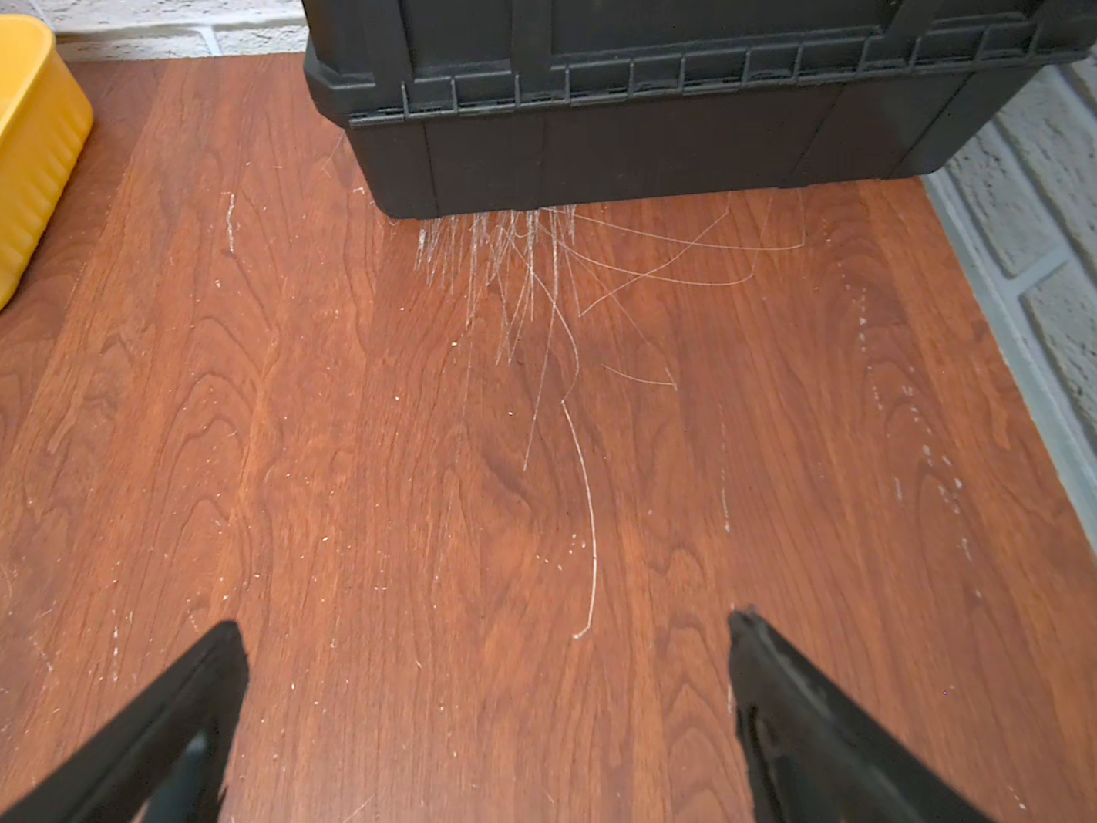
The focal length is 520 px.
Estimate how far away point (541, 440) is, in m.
0.291
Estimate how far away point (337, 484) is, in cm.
28.8
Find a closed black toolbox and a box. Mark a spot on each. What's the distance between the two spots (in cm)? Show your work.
Closed black toolbox: pixel (697, 61), depth ≈ 26.6 cm
Box: pixel (39, 139), depth ≈ 38.4 cm
Difference across the image ≈ 44.1 cm
Depth difference = 38.4 − 26.6 = 11.8 cm
Total distance = √(difference across the image² + depth difference²) = √(44.1² + 11.8²) = 45.7 cm
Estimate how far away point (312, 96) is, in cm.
27.8
